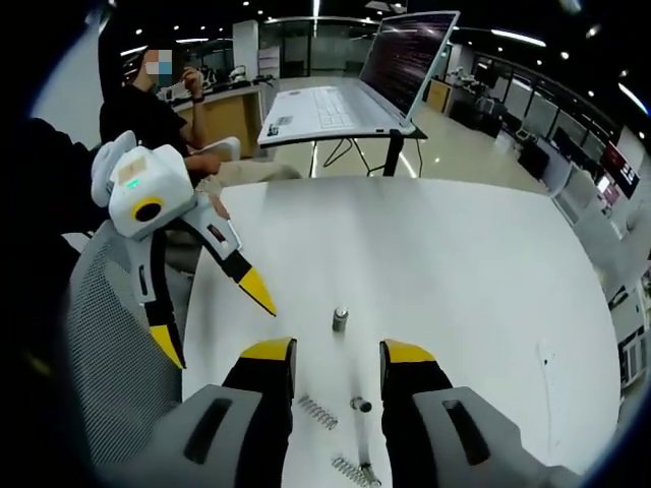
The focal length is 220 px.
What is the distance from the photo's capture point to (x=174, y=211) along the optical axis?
0.139m

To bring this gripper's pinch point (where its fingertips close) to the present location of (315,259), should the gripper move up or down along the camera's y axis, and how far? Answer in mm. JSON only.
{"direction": "up", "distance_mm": 44}

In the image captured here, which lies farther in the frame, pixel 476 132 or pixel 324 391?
pixel 476 132

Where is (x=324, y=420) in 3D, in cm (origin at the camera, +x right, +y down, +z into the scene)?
(-1.0, 19.8, 18.9)

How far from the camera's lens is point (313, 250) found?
1.105ft

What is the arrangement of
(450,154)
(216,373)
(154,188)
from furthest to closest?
(450,154), (216,373), (154,188)

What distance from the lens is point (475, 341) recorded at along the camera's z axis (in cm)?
24.7

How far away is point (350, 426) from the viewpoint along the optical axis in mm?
185

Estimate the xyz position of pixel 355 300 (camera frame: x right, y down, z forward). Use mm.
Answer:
(30, 72, 289)

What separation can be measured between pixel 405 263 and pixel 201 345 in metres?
0.326

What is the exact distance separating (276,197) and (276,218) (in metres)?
0.060

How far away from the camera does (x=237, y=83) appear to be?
137.8cm

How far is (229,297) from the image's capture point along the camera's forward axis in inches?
10.99

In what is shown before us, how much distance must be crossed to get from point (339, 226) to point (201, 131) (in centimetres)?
84.9

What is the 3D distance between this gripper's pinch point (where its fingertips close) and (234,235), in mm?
131

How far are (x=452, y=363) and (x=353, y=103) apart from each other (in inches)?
20.08

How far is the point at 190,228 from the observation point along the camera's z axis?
6.45 inches

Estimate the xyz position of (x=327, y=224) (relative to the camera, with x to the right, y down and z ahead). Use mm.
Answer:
(-12, -41, 372)

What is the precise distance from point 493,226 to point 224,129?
2062 millimetres

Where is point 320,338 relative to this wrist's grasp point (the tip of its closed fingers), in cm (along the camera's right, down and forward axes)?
(-2.0, 5.2, 12.9)

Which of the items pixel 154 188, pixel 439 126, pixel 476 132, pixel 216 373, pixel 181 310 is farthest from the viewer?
pixel 476 132

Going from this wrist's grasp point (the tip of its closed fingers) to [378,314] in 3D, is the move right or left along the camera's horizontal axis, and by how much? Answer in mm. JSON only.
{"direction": "right", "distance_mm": 57}

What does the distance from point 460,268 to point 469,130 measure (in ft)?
14.624

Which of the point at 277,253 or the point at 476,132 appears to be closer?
the point at 277,253

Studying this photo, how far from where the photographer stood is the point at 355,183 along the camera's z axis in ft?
1.476

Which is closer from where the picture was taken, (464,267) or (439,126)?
(464,267)

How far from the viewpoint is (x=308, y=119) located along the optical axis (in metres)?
0.339
